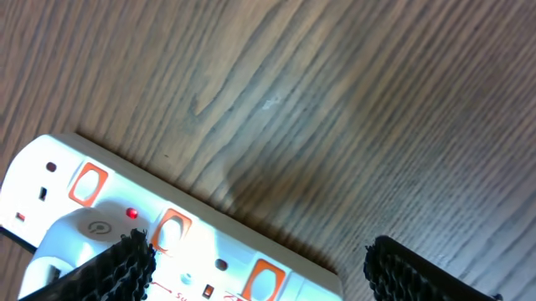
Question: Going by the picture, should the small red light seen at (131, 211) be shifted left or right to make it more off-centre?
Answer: left

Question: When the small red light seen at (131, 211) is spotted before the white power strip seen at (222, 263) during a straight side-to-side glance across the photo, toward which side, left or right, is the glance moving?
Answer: right

